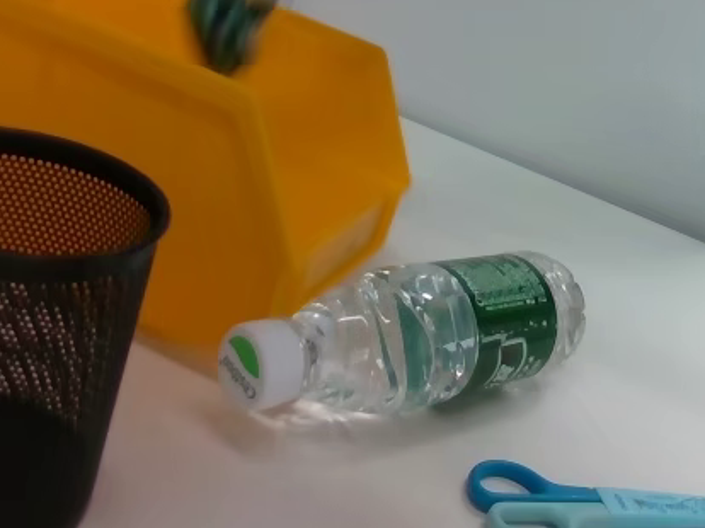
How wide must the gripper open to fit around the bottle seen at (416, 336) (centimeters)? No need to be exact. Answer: approx. 6 cm
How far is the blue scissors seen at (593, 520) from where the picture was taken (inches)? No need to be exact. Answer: approx. 16 in
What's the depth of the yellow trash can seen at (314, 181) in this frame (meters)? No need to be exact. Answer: approx. 0.52 m
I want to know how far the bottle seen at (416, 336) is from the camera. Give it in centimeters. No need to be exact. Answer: approx. 42 cm
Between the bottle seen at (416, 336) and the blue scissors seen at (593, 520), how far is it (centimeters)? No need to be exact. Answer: approx. 10 cm
